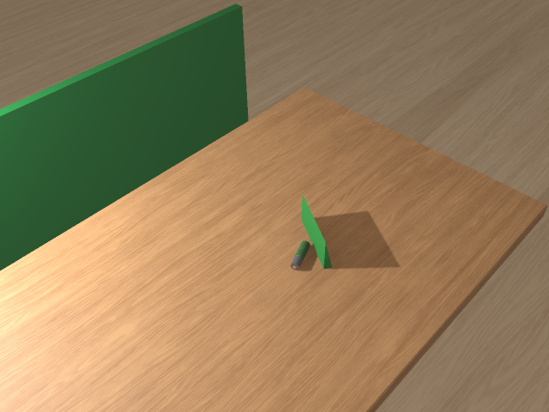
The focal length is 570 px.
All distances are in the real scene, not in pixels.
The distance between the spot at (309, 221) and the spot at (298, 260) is 0.069 meters.
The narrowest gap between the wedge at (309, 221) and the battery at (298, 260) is 0.006 meters.
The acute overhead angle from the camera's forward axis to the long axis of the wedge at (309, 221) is 15 deg.
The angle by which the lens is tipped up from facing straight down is 46 deg.
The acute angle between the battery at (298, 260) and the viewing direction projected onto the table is 23 deg.
